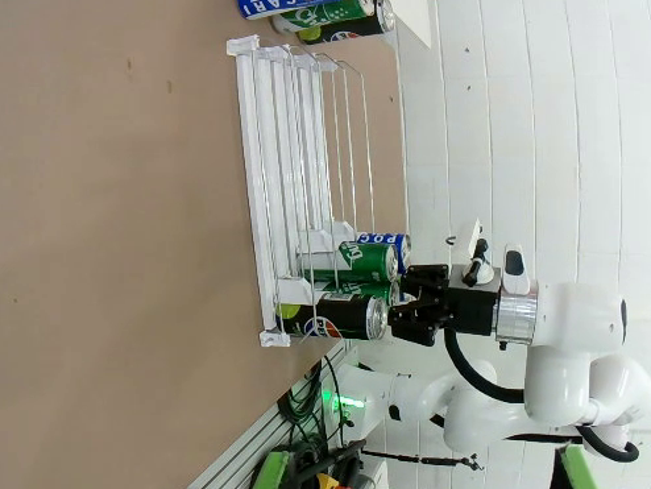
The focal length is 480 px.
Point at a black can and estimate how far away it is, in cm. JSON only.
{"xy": [348, 316], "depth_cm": 56.3}
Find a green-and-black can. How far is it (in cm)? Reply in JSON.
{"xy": [360, 261], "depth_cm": 62.3}
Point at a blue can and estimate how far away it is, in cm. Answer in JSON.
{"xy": [401, 241], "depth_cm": 67.4}
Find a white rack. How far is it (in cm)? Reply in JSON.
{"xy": [286, 107], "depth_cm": 60.4}
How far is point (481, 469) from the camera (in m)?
2.269
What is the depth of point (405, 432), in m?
2.318
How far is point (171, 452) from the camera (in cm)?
44.8
